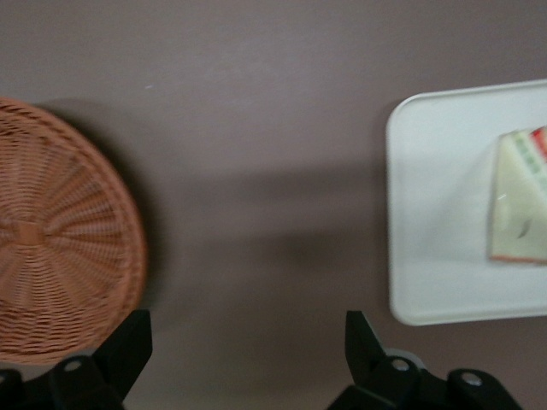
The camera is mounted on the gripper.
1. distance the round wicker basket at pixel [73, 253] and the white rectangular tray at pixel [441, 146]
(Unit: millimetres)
about 424 millimeters
